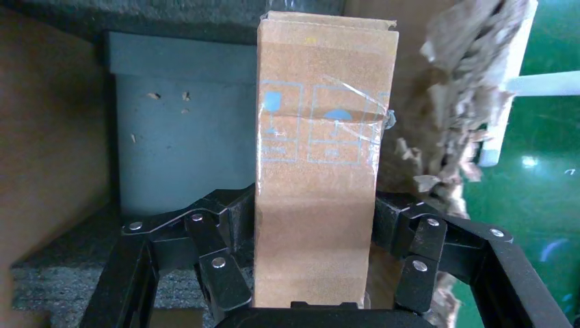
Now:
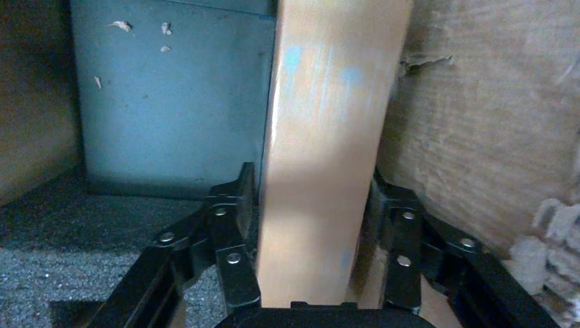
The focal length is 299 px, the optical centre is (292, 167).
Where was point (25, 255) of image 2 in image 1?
[83, 272]
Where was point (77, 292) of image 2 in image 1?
hidden
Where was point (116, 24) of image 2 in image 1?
[148, 95]
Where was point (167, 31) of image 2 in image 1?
[186, 98]
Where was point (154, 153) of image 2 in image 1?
[175, 191]
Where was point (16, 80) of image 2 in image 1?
[76, 140]
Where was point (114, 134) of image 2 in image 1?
[144, 177]
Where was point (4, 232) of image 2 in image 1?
[66, 256]
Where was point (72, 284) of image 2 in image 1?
hidden
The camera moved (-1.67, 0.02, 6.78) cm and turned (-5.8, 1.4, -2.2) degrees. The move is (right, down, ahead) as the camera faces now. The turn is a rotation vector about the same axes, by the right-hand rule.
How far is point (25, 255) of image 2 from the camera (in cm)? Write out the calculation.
In image 1: (83, 272)
Lens distortion: small
Corrected for the turn = (83, 272) rotated by (5.8, -1.4, 2.2) degrees = (75, 233)
Disparity in x = 75 - 25 = 50 px
Pixels from centre = 75 - 292 = -217 px
Depth = (focal length · move right - pixels from centre · move ahead) / disparity = (299 · (-1.67) - (-217) · 6.78) / 50 = (-499.33 - (-1471.26)) / 50 = 971.93 / 50 = 19.4 cm
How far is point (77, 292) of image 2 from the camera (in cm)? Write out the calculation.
In image 1: hidden, so can't triangulate
Depth by eye ≈ 21.6 cm
